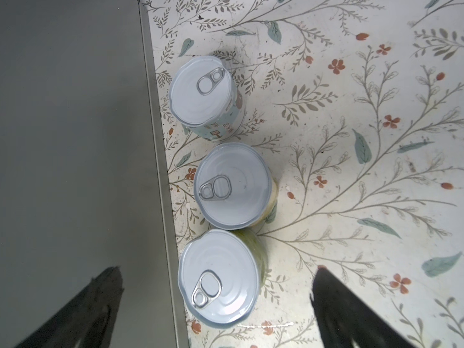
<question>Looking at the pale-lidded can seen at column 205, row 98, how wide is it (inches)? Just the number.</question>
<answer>2.7</answer>
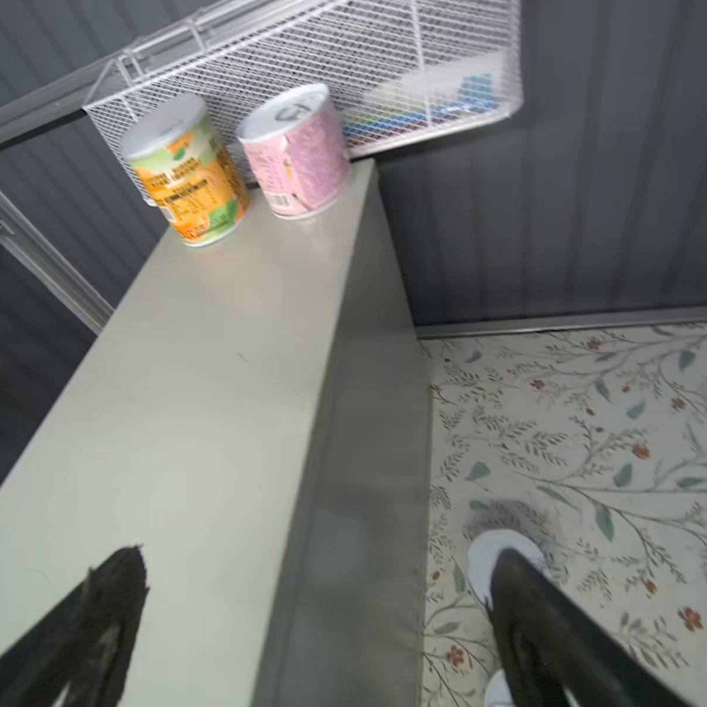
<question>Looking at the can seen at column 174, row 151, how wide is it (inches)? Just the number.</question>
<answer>2.8</answer>
